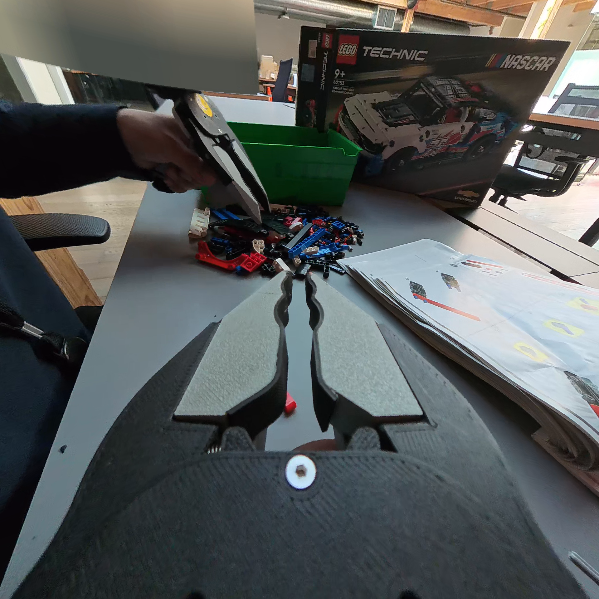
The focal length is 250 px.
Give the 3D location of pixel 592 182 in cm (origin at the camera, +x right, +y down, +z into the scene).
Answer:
(427.4, -170.1, 366.8)

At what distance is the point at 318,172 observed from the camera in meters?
0.447

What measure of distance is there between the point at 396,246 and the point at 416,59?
0.376 meters

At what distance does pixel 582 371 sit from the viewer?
19.3cm

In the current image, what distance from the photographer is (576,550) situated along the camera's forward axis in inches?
5.57

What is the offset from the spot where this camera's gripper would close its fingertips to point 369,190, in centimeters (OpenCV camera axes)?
(16.5, -24.2, 44.0)

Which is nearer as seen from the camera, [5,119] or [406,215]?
[5,119]

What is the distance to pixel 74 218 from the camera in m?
0.394

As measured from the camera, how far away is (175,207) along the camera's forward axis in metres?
0.437

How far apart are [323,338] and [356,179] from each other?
63.9 cm

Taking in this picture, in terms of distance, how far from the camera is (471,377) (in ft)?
0.734

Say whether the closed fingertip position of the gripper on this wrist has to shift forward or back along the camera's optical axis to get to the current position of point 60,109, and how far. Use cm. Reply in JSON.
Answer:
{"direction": "forward", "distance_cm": 12.6}

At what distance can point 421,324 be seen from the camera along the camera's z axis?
24.4cm

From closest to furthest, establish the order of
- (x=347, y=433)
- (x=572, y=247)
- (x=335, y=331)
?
(x=347, y=433), (x=335, y=331), (x=572, y=247)

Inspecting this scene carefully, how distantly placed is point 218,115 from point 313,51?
1.147ft

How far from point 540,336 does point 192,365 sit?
292mm

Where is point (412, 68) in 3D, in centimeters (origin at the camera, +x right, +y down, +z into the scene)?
(21.4, -43.8, 47.7)

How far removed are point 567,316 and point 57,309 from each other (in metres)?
0.496

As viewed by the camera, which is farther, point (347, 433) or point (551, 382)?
point (551, 382)

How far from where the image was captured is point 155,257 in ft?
1.059

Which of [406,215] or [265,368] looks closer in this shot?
[265,368]

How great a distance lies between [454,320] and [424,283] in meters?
0.074

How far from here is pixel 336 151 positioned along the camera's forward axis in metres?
0.425

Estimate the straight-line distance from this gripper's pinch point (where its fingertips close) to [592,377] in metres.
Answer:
0.236

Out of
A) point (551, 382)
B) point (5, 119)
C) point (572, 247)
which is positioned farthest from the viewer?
point (572, 247)

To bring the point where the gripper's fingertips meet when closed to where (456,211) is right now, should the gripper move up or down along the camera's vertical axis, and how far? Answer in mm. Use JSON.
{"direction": "up", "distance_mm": 172}

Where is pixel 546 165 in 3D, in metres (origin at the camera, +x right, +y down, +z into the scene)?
(1.861, -1.014, 1.897)
